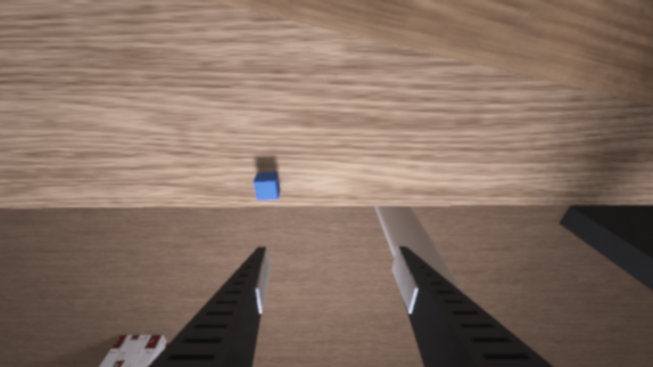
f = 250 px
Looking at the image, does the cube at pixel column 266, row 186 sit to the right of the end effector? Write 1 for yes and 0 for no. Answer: 0
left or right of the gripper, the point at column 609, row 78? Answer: Right.
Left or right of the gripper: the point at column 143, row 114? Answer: Left, I think.
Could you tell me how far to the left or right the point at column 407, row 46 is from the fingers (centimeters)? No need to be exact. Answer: Estimate: 6 cm to the right.
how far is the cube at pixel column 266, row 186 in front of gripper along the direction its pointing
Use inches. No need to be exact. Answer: Roughly 4 in.
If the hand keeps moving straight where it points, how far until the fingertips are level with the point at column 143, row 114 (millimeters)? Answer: The point at column 143, row 114 is 128 mm ahead.
